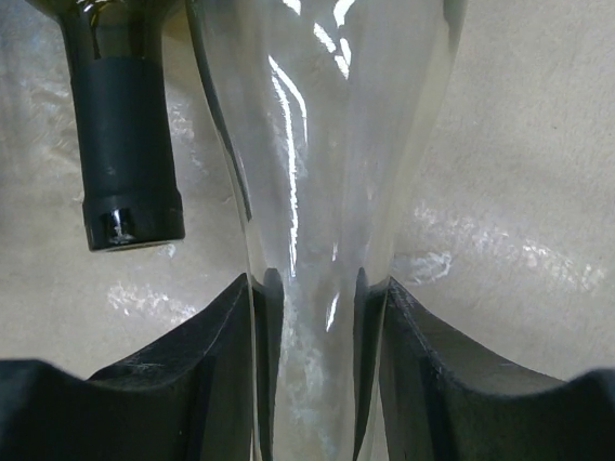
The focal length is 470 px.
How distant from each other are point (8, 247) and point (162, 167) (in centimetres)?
12.0

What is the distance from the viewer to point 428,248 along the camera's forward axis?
0.20 meters

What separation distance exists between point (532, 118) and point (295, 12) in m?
0.11

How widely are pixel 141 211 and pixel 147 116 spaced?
0.03 meters

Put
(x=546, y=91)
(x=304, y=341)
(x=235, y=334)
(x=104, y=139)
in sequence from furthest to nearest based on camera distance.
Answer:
(x=546, y=91) → (x=104, y=139) → (x=304, y=341) → (x=235, y=334)

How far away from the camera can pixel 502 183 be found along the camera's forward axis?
0.622ft

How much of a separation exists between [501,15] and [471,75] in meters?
0.03

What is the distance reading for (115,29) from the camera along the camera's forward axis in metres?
0.14

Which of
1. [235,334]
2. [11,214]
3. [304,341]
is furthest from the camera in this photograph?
[11,214]

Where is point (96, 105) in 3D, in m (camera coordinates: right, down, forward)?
(-0.064, -0.038, 0.143)

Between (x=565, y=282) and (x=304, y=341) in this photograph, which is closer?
(x=304, y=341)

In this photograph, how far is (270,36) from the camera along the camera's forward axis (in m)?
0.14

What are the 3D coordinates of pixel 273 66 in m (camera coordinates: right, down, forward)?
(-0.010, -0.048, 0.138)

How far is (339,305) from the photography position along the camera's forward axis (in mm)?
123

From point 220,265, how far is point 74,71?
95mm

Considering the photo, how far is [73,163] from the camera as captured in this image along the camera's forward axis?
0.22 m

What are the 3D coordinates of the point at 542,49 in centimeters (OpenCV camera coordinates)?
(9.6, -7.4, 18.6)

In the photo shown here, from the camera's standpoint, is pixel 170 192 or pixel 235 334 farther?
pixel 170 192

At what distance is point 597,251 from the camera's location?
7.29 inches

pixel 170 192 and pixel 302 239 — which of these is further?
pixel 170 192

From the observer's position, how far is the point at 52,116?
0.22 metres

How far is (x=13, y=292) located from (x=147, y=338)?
6.9cm

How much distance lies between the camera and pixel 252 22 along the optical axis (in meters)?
0.14
